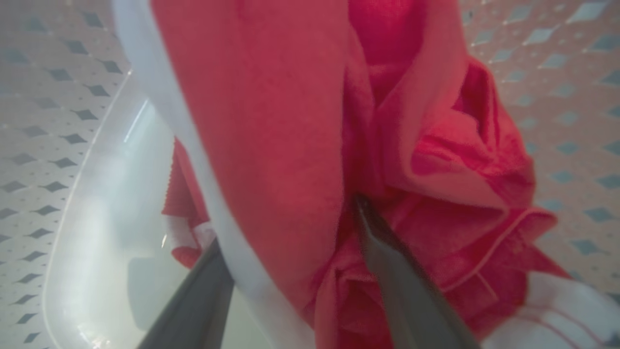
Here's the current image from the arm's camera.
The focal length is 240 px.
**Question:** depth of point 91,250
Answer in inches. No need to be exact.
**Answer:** 5 inches

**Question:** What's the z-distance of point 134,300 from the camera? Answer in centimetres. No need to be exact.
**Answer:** 14 centimetres

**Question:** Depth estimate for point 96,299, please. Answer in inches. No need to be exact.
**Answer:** 5 inches

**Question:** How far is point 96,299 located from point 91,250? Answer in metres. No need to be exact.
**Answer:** 0.03 metres

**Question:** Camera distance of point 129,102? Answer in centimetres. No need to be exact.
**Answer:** 11 centimetres

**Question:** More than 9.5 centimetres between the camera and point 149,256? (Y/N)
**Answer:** Y

